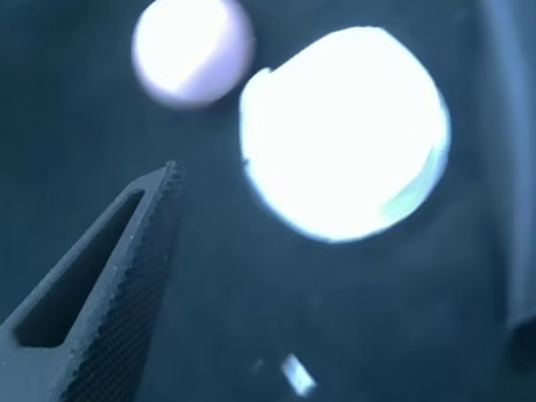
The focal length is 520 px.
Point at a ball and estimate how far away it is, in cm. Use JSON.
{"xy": [195, 31], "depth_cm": 30.1}
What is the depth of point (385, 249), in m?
0.271
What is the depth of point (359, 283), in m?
0.271
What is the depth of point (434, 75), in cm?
28.6
